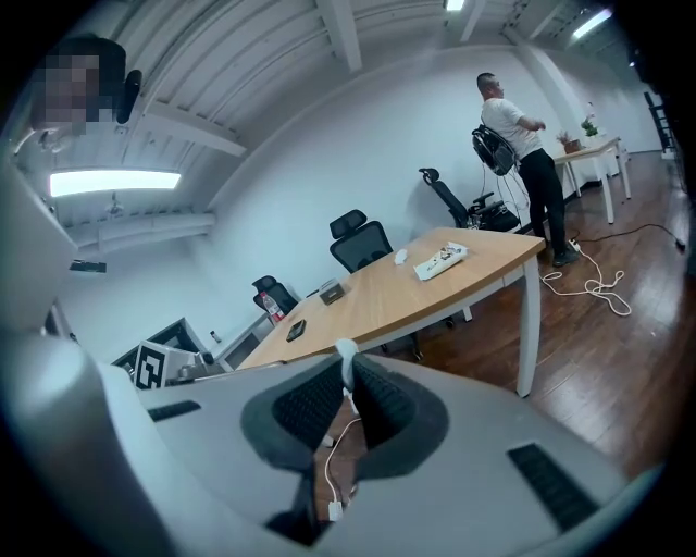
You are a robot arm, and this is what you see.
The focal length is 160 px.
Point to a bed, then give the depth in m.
I can't spot any bed.
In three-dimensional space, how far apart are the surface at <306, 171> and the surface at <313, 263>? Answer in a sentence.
The straight-line distance between the surface at <306, 171> and the surface at <313, 263> is 1.15 meters.
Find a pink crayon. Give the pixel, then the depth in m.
I don't see any pink crayon in this image.
